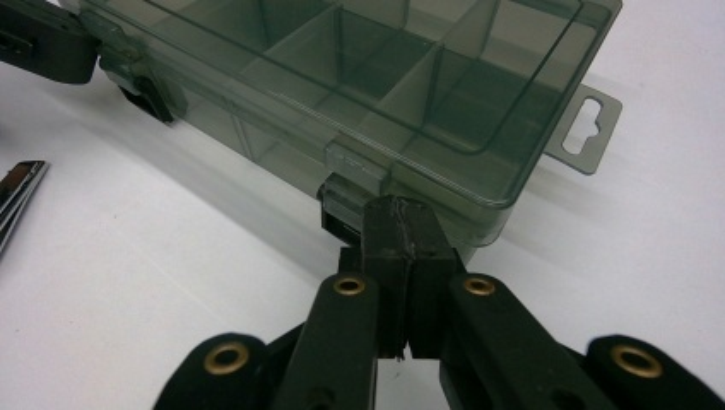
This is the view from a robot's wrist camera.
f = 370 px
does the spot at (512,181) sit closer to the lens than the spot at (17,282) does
yep

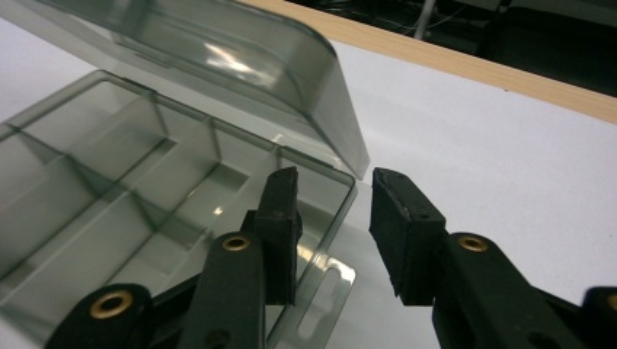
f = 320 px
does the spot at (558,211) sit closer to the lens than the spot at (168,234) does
nope

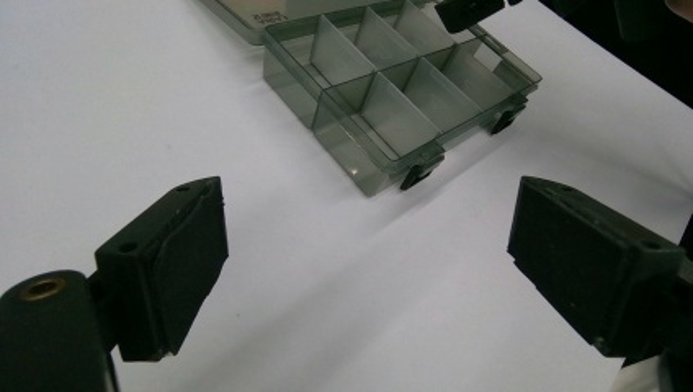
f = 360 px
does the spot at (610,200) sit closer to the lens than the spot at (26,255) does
nope

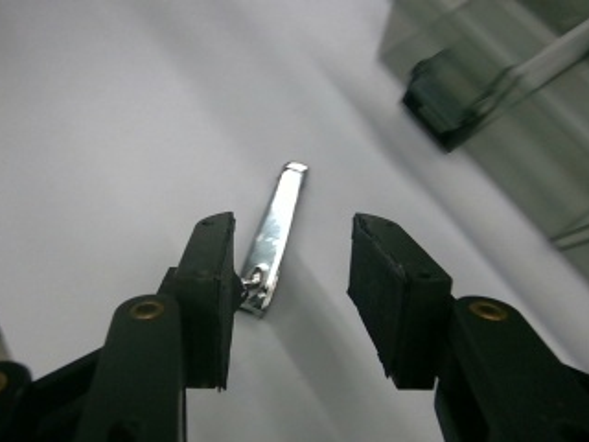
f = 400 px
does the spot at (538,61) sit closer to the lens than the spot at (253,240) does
yep

